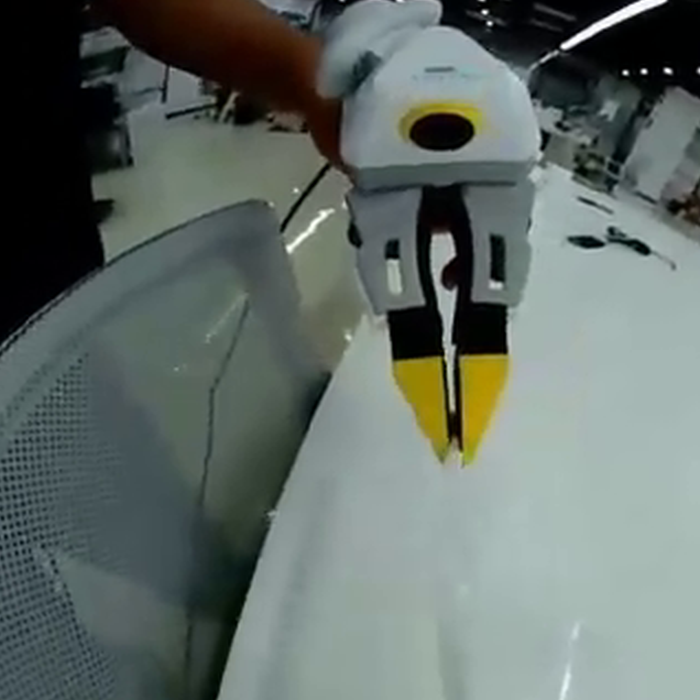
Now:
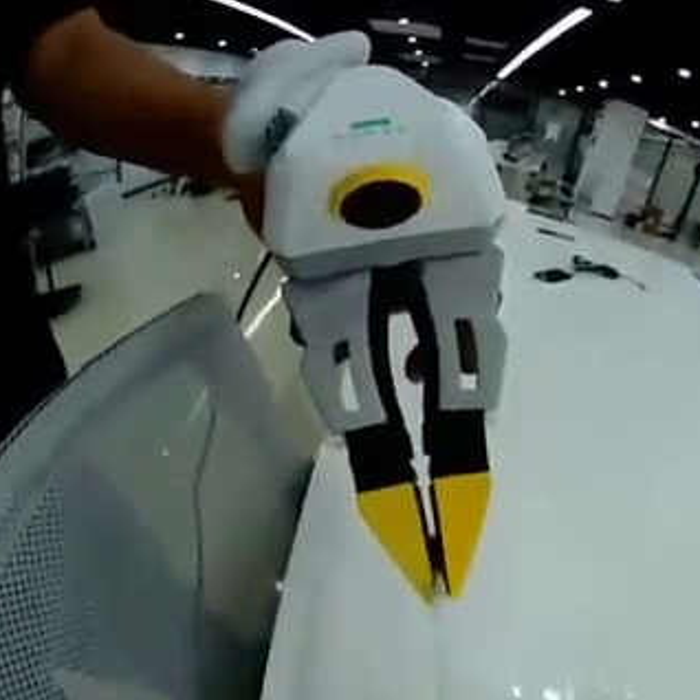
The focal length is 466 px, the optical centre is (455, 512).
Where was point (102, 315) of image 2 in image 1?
[134, 225]
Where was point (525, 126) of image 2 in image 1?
[582, 99]
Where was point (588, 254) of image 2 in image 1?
[624, 227]
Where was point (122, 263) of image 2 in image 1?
[158, 180]
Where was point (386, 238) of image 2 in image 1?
[441, 161]
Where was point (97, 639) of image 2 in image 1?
[96, 524]
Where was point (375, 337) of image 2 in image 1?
[420, 245]
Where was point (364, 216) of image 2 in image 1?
[427, 140]
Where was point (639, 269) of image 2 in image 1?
[673, 250]
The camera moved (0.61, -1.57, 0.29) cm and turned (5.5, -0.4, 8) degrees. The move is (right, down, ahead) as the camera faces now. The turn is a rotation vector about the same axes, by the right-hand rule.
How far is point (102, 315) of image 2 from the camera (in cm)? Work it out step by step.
Match in image 1: (134, 225)
Lens distortion: too large to triangulate
Depth by eye ≈ 185.3 cm
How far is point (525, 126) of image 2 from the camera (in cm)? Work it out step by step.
Match in image 1: (582, 99)
Lens distortion: too large to triangulate
Depth by eye ≈ 461.0 cm
